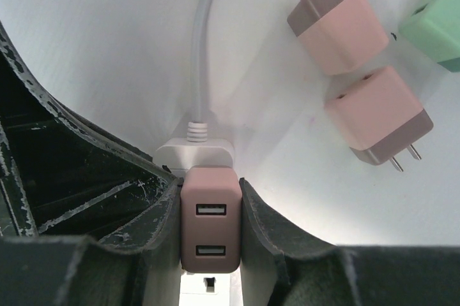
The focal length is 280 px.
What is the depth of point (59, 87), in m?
0.18
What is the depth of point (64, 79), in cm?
18.4
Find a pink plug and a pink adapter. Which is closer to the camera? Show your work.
Pink plug: pixel (211, 194), depth ≈ 11.2 cm
Pink adapter: pixel (337, 29), depth ≈ 13.3 cm
Depths: 11.2 < 13.3
Closer: pink plug
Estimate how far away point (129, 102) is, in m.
0.18
